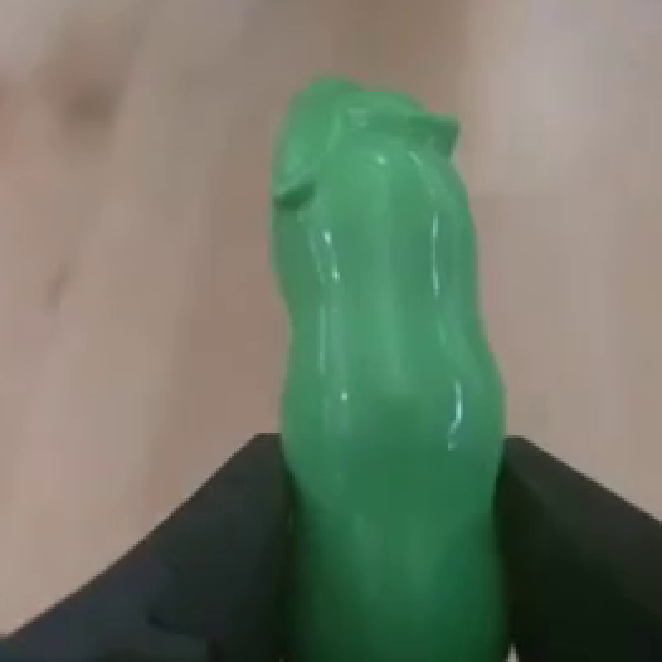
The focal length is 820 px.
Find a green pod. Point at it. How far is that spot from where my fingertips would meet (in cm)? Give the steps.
Where the fingertips would meet: pixel (382, 492), depth ~ 10.9 cm
Green pod: pixel (393, 383), depth ~ 8.9 cm
Forward = object depth - fingertip depth = 8.9 - 10.9 = -2.0 cm
Right of the fingertips ~ -0.1 cm
Down from the fingertips ~ -1.5 cm
Total distance = sqrt(forward**2 + right**2 + down**2) = sqrt((-2.0)**2 + (-0.1)**2 + (-1.5)**2) = 2.5 cm
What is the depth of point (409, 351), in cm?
9.1
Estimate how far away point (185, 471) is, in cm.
25.4
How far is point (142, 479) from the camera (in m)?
0.254
